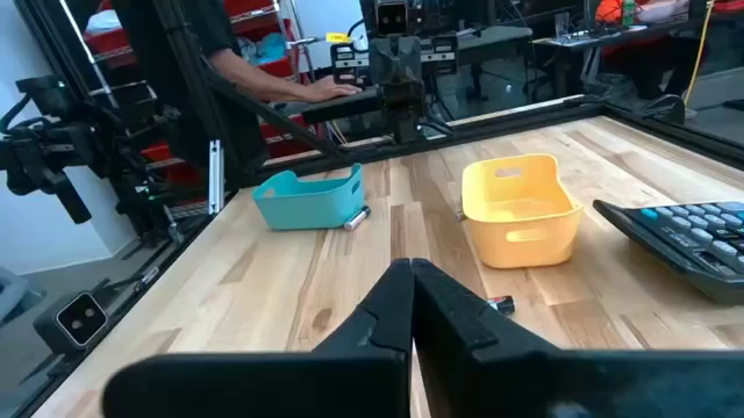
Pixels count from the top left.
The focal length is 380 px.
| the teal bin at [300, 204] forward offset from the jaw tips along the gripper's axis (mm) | 384 |
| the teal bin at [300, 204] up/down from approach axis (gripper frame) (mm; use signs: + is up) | -115 |
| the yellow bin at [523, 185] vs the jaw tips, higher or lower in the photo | higher |
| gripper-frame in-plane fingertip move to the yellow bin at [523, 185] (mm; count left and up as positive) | [-162, -73] |
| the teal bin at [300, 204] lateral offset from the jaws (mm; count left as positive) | 115 |
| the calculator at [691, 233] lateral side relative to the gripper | right |
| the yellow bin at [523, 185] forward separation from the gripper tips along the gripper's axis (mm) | 335 |
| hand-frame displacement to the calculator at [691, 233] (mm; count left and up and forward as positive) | [-244, -68, 183] |
